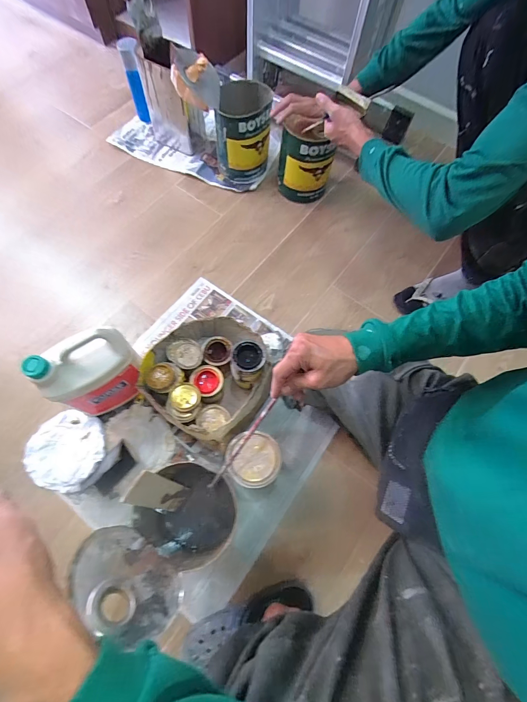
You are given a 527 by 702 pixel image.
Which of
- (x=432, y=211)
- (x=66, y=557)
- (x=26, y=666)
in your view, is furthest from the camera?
(x=66, y=557)

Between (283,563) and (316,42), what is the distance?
1.431 m

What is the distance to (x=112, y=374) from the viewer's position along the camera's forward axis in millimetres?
615

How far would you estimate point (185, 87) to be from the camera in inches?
32.33

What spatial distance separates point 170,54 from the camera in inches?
32.91

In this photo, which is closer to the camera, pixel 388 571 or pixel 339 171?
pixel 388 571

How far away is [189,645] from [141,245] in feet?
3.174

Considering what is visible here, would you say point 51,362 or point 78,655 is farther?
point 51,362

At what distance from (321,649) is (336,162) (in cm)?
120.7

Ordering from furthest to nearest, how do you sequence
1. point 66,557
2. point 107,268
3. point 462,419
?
point 107,268 → point 66,557 → point 462,419

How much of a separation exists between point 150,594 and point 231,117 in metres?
1.078

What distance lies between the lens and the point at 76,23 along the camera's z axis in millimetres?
1268

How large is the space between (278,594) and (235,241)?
0.882m

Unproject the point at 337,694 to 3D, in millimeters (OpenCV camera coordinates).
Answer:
(60, 279, 250)

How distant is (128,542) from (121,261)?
2.473ft

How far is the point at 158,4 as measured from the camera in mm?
1155

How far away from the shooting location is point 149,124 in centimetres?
112.0

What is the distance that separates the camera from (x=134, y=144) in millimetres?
1114

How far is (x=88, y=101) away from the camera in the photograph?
1170 millimetres

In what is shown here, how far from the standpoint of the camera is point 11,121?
3.554 feet

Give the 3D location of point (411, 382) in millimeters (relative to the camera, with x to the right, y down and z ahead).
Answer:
(248, 54, 542)

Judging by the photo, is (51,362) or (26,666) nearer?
(26,666)

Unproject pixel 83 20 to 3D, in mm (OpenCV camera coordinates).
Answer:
(-689, -1260, 1235)
